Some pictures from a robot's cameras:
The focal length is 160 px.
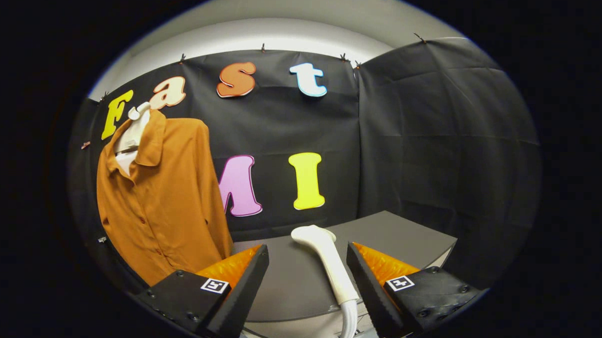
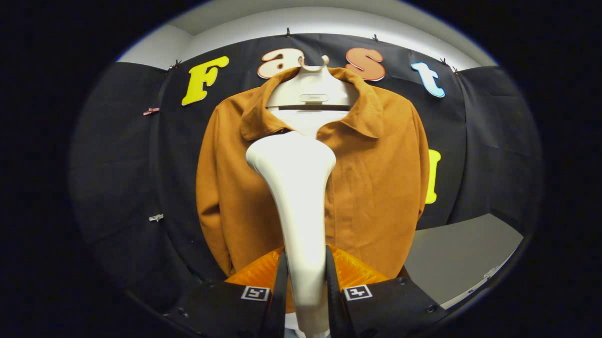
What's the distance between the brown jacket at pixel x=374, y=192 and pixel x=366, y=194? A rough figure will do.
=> 13 millimeters
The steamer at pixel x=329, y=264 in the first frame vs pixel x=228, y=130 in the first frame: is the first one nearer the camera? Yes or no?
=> yes
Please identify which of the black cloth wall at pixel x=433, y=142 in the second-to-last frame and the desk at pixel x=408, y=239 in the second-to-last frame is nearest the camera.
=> the desk
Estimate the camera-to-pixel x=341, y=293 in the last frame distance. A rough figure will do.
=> 61 millimeters
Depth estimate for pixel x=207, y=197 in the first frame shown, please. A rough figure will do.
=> 292 millimeters
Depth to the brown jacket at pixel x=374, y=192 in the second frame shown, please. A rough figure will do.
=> 241 millimeters
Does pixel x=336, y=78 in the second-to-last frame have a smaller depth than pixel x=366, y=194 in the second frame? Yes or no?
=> no
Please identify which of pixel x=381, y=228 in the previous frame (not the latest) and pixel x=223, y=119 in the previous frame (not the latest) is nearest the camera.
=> pixel x=381, y=228 in the previous frame (not the latest)
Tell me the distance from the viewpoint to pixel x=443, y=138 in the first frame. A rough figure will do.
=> 528 millimeters
